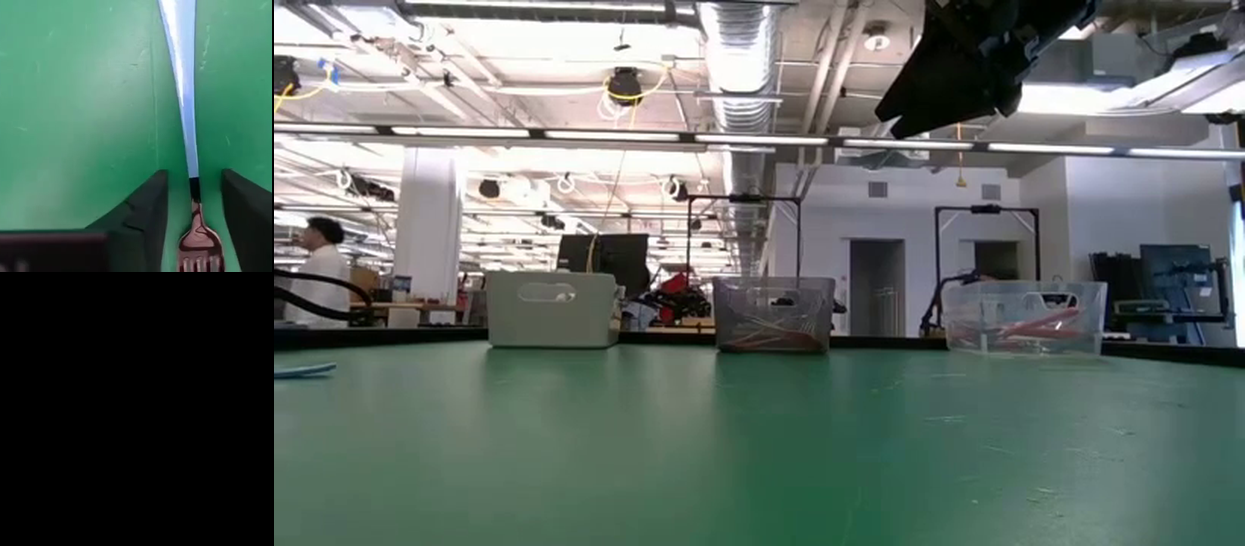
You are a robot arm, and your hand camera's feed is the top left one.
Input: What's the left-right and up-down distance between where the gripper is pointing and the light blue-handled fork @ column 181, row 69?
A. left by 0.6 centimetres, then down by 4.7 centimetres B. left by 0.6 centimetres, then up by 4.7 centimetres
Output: B
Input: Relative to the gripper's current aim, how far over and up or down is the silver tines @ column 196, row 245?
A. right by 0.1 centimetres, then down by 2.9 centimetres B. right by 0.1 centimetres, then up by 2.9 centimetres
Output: A
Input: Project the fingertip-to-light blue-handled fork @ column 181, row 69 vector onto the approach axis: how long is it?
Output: 1.1 centimetres.
